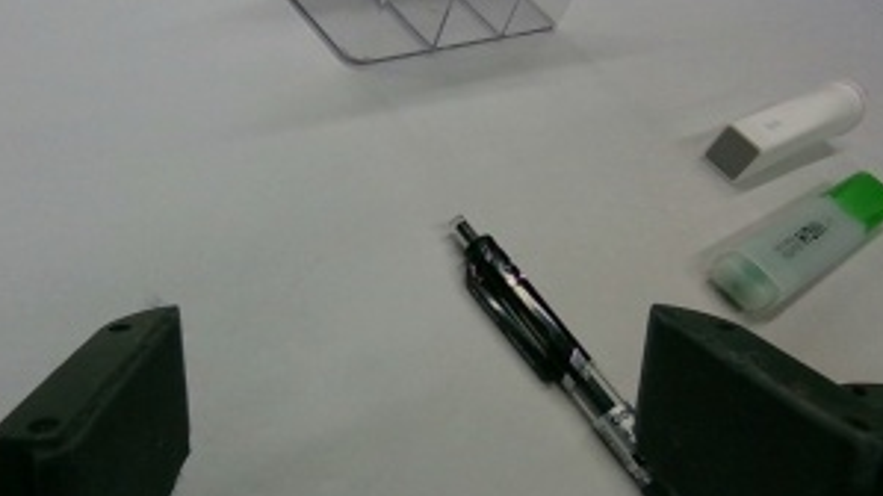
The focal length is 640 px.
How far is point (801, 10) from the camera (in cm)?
40.8
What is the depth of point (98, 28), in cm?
23.3
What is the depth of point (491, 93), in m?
0.269
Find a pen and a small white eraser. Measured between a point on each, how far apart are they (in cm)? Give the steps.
Pen: at (553, 349), depth: about 18.7 cm
Small white eraser: at (798, 122), depth: about 27.4 cm
Gap across the image: about 16.1 cm
Depth gap = 27.4 - 18.7 = 8.7 cm
Total distance = sqrt(gap across the image^2 + depth gap^2) = sqrt(16.1^2 + 8.7^2) = 18.3 cm
